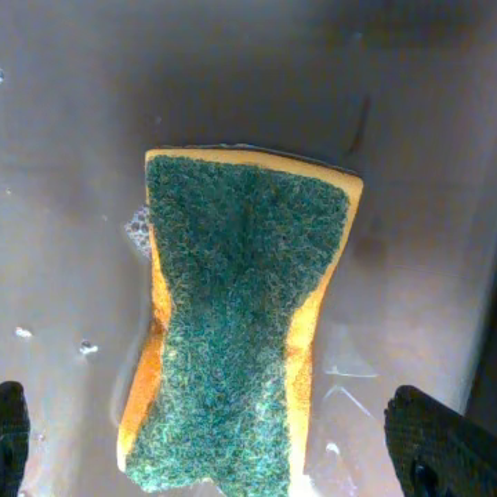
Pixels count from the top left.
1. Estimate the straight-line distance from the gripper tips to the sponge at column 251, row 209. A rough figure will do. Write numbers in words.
Forty-six millimetres.
